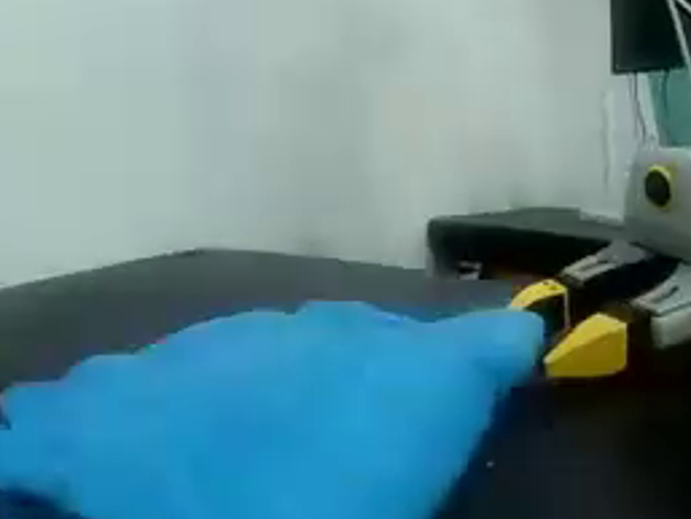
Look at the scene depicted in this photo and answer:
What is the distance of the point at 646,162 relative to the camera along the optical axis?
1.049 feet

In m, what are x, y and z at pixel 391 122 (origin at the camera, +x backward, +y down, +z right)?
(-1.160, -0.285, 0.099)

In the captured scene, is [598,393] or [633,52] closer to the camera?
[598,393]

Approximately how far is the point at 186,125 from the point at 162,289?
314mm

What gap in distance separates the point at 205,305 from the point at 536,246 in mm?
993

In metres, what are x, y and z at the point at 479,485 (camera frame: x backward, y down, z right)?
(-0.188, 0.079, 0.050)

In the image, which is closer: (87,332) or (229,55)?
(87,332)

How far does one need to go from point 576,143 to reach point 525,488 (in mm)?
2561

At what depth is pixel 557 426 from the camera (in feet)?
0.778

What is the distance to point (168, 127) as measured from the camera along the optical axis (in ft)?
2.341

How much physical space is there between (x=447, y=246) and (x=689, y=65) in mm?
930

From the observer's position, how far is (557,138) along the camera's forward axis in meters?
2.207

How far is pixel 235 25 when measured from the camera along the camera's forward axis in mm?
790

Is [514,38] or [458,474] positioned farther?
[514,38]

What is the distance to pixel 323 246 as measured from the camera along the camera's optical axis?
3.335 feet

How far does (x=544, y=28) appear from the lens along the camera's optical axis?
2.033 m

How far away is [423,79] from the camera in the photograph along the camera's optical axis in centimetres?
126.1

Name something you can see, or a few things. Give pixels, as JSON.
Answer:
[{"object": "cloth", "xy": [267, 453]}]
